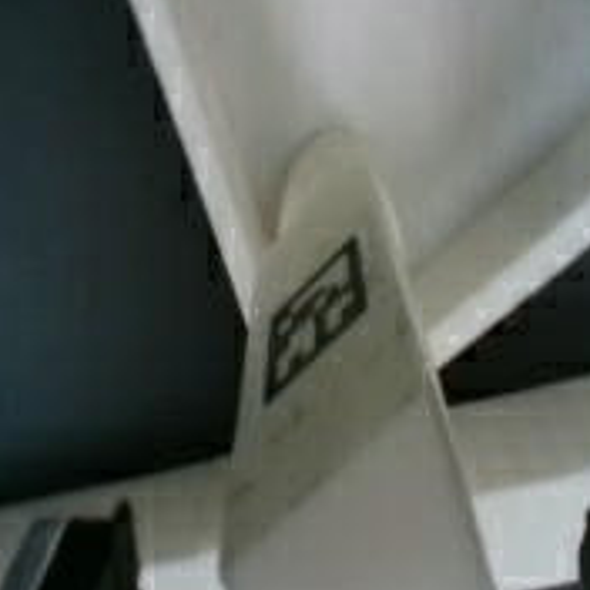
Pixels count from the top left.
the spot at pixel (276, 474) z distance from camera = 75 millimetres
depth reading for the spot at pixel (88, 179) = 161 millimetres
the spot at pixel (216, 437)–the spot at pixel (276, 474) distance = 106 millimetres
measured depth of the spot at pixel (511, 521) = 150 millimetres
distance from camera to the spot at pixel (216, 437) = 178 millimetres
the spot at pixel (92, 145) distance from lens = 159 millimetres
the spot at pixel (246, 447) z distance from camera = 85 millimetres
